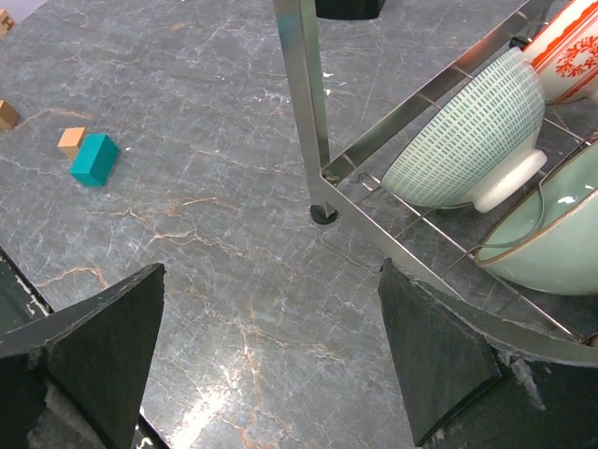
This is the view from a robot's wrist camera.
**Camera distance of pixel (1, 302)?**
Pixel (1, 302) is at a depth of 35.7 cm.

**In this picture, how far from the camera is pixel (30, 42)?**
The camera is separated from pixel (30, 42) by 56.2 cm.

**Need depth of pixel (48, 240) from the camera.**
The camera is separated from pixel (48, 240) by 38.5 cm.

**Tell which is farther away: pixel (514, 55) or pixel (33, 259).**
Checking pixel (514, 55) against pixel (33, 259), the farther from the camera turns out to be pixel (33, 259).

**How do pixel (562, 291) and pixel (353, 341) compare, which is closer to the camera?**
For pixel (562, 291) versus pixel (353, 341), closer to the camera is pixel (562, 291).

